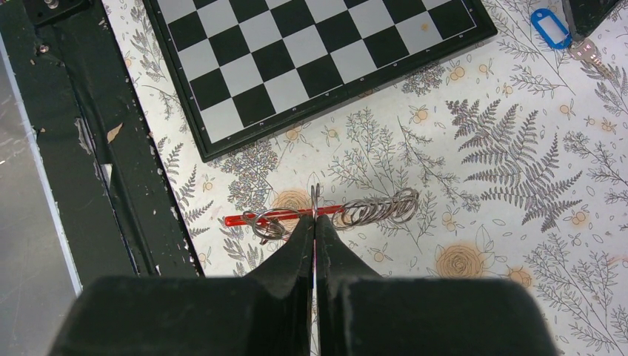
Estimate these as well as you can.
Operator: Could you check if the point at 252,30 is closer to the camera than 79 cm?
Robot: Yep
Operator: I'd like the distance from the camera to the point at 532,70. I need it in centimeters. No need to be exact.
Robot: Around 32 cm
Operator: If you measured straight from the point at 30,283 to the point at 215,24 with a ruler, what would you get, in centimeters? No need to be exact.
Robot: Around 34 cm
Operator: the camera and the point at 221,170 more than 10 cm apart?
Robot: Yep
Operator: Estimate how far from the lens the point at 215,24 is. I need it in centimeters. No need to be exact.
Robot: Around 33 cm
Operator: Please report the distance between the lens and the point at 30,283. I need it in centimeters. No need to be exact.
Robot: Around 34 cm
Operator: If I'm looking through this camera, how far away is the point at 527,126, in centimeters? No need to be exact.
Robot: Around 32 cm
Operator: Guess how far the point at 373,192 is from the lens. I need it in centimeters. No need to be exact.
Robot: Around 32 cm
